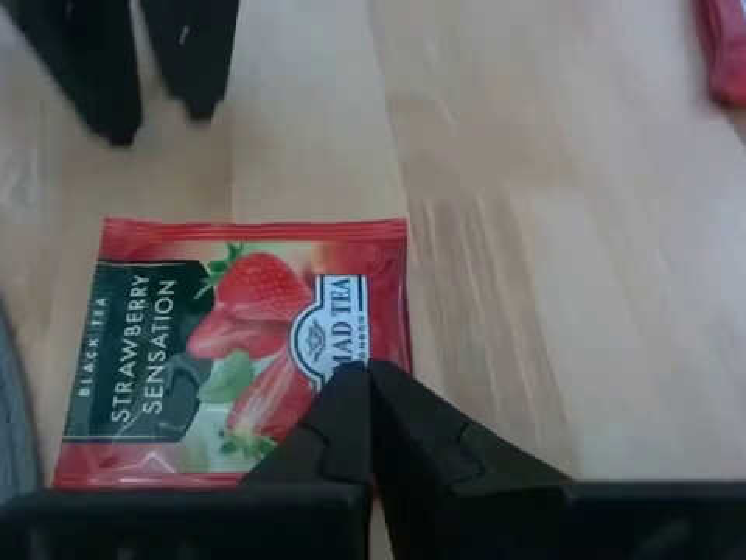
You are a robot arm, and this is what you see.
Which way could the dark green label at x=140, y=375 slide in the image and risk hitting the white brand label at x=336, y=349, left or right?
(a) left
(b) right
(b)
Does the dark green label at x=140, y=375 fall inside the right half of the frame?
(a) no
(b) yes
(a)
